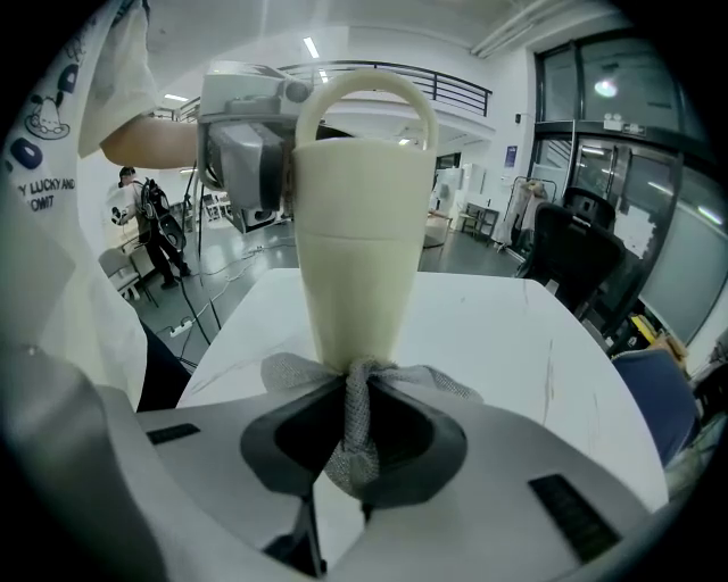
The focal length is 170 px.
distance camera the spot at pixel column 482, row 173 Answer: That's 287.9 centimetres.
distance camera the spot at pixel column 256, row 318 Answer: That's 22.7 centimetres.
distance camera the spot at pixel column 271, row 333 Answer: That's 21.0 centimetres.
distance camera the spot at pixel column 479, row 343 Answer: That's 21.1 centimetres.
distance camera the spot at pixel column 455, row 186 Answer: That's 355.8 centimetres.
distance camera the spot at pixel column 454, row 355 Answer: That's 20.0 centimetres.
